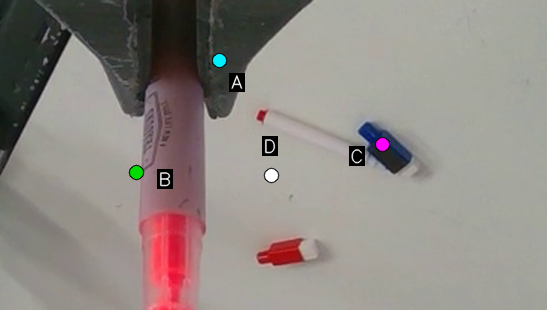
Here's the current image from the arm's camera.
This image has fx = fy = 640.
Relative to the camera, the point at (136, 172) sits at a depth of 46 centimetres.
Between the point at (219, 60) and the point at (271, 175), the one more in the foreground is the point at (219, 60).
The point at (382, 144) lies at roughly 39 centimetres from the camera.
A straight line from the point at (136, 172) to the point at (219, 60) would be 37 centimetres long.
